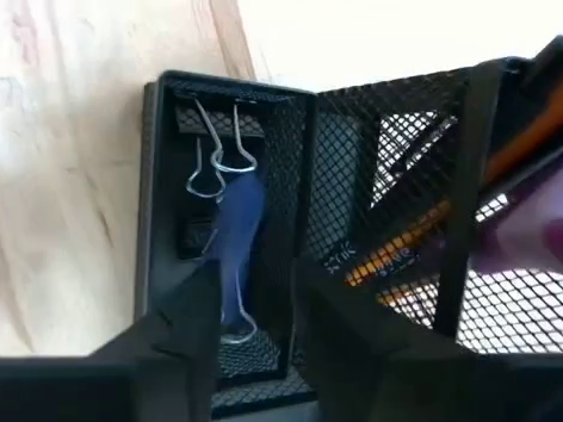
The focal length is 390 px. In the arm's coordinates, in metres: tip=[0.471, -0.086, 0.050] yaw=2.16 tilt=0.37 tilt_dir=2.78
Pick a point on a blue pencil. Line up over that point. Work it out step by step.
Blue pencil: at (240, 233)
Going straight down, the gripper lands at: (220, 246)
Gap right in the image: about 0.008 m
Gap up in the image: about 0.005 m
Image right, in the arm's axes = (cos(yaw), sin(yaw)) = (cos(2.16), sin(2.16)) = (-0.556, 0.831)
Image up, in the arm's axes = (-sin(yaw), cos(yaw)) = (-0.831, -0.556)
Move = gap right * image right + gap up * image up = 0.008 * (-0.556, 0.831) + 0.005 * (-0.831, -0.556) = (-0.009, 0.004) m
Target = tip + move = (0.471, -0.086) + (-0.009, 0.004) = (0.462, -0.082) m
Distance to move = sqrt((-0.009)^2 + 0.004^2) = 0.010 m
Lined up before moving (within 0.02 m)? 0.010 < 0.02, so yes
